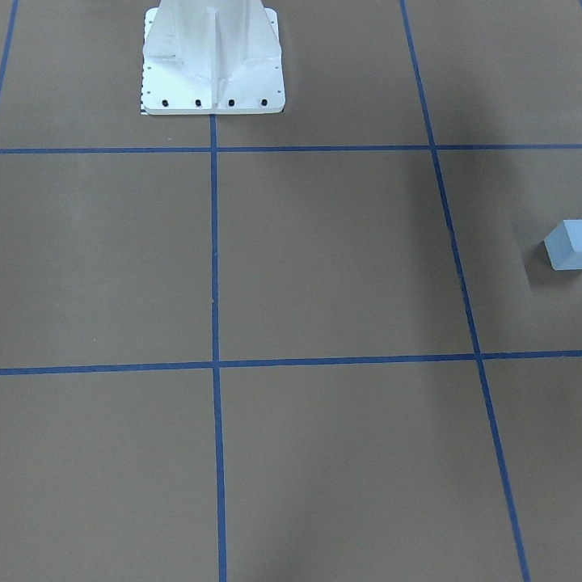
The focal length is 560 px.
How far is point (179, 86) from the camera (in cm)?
103.1
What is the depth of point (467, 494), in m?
0.77
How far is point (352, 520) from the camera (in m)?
0.75
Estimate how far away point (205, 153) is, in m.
0.99
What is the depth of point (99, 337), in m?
0.84
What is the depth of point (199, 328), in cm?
85.4
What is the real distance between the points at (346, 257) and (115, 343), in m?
0.39
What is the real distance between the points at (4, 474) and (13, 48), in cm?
79.4
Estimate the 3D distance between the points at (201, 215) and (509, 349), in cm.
53.6
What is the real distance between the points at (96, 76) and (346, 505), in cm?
87.3
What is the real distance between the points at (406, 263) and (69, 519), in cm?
63.3
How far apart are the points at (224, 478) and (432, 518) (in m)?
0.29
